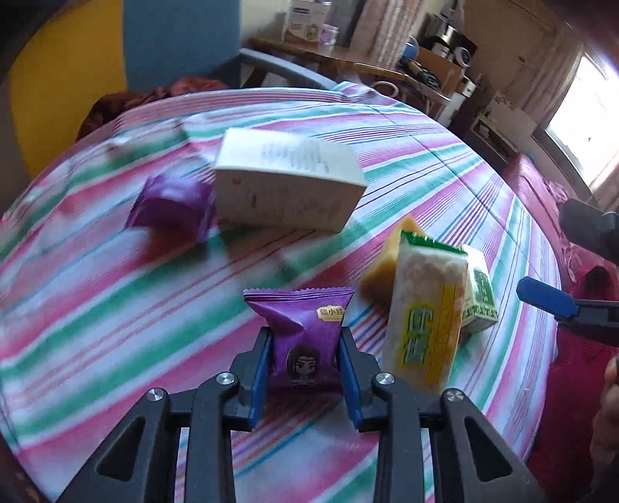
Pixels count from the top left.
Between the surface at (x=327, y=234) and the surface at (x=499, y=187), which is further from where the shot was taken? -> The surface at (x=499, y=187), it's more distant.
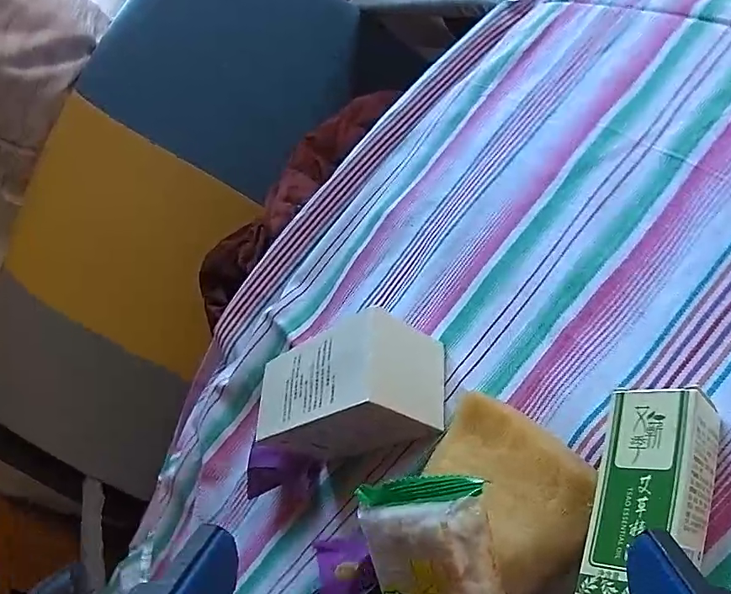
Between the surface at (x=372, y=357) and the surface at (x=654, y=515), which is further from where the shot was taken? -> The surface at (x=372, y=357), it's more distant.
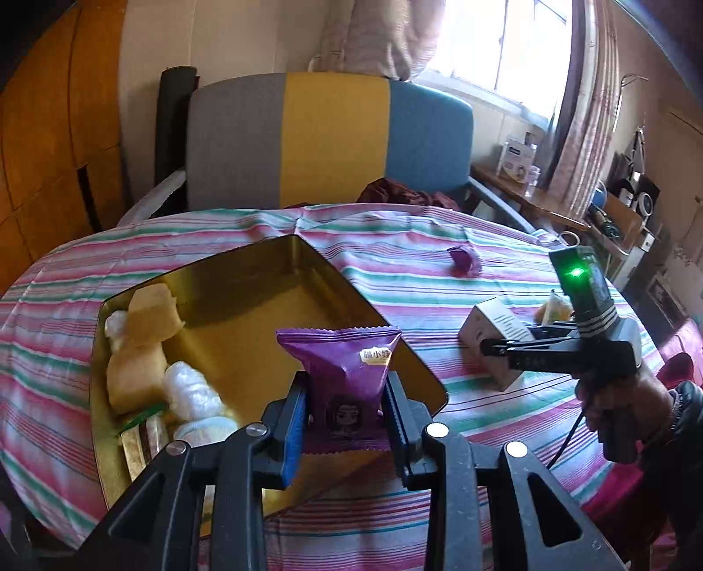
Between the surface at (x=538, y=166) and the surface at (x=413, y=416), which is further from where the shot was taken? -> The surface at (x=538, y=166), it's more distant.
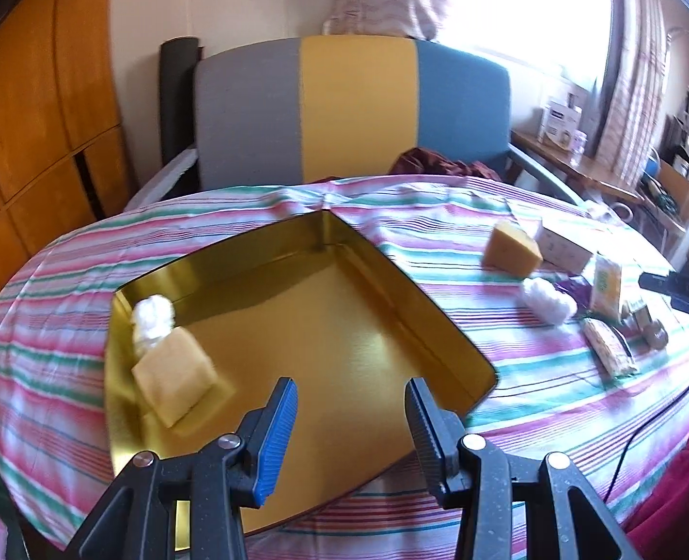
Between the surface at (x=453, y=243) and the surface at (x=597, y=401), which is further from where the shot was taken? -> The surface at (x=453, y=243), it's more distant.
